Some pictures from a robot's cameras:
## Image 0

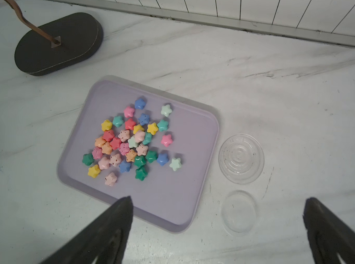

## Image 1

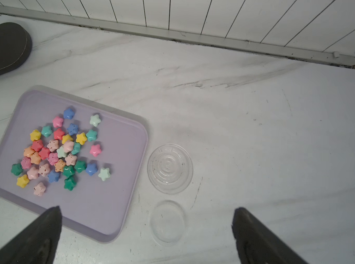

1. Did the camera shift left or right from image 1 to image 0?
Left.
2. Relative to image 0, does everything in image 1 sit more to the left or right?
Left.
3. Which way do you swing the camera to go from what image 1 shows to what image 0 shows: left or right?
Left.
